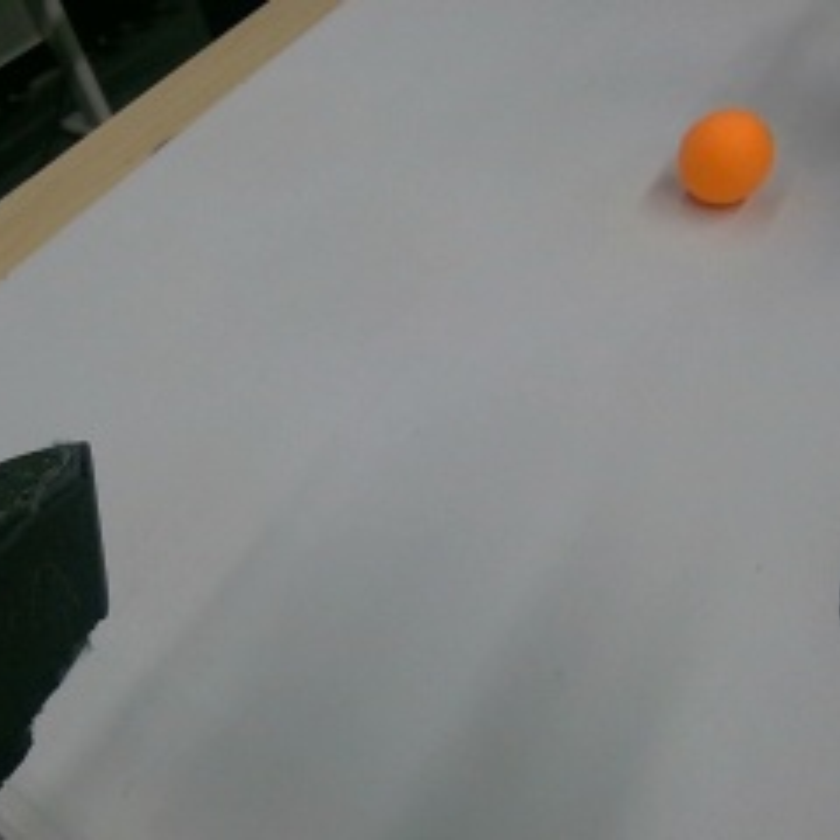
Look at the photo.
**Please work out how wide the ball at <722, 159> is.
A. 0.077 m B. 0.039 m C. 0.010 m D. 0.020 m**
B. 0.039 m

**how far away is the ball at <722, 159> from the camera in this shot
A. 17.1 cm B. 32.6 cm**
B. 32.6 cm

